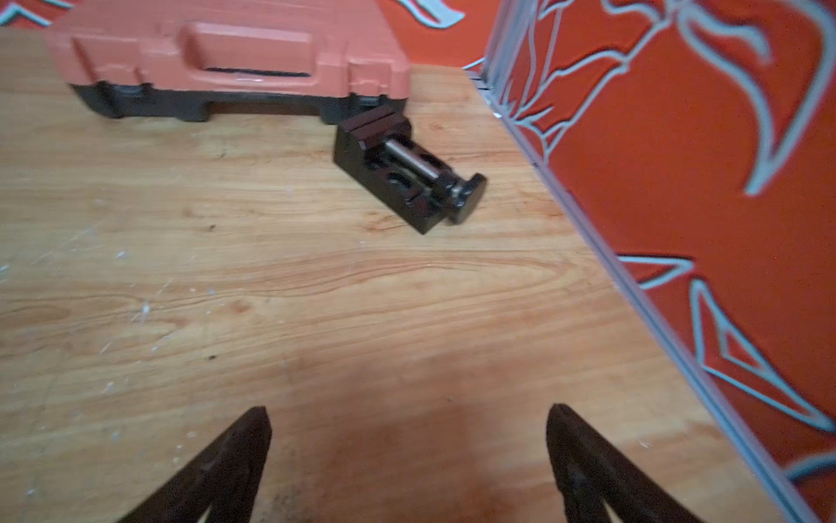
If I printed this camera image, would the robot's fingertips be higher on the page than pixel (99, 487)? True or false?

True.

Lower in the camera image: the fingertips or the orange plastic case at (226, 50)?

The fingertips.

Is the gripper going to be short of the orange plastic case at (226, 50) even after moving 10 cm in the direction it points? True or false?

True.

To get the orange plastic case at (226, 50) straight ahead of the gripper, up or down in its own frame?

Up.

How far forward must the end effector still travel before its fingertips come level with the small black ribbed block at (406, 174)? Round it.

Approximately 7 in.

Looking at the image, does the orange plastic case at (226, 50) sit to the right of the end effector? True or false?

False.

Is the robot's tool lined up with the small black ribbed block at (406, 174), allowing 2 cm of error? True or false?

False.

